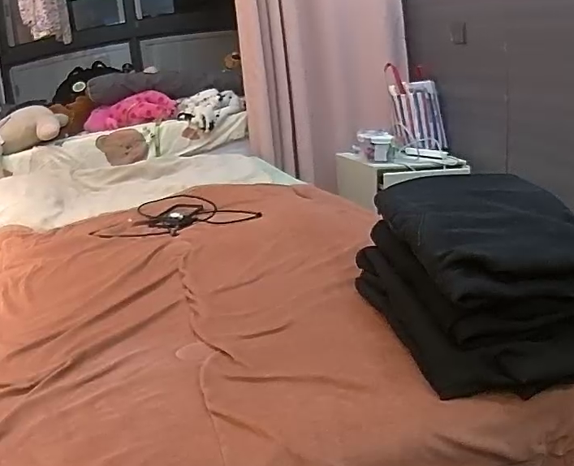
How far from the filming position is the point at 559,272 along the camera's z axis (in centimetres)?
44.3

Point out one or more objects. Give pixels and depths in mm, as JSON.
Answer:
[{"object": "pants", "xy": [493, 280], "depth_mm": 432}]

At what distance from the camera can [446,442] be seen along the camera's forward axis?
37.7cm

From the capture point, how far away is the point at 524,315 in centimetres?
44.3

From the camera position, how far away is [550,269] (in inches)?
17.30
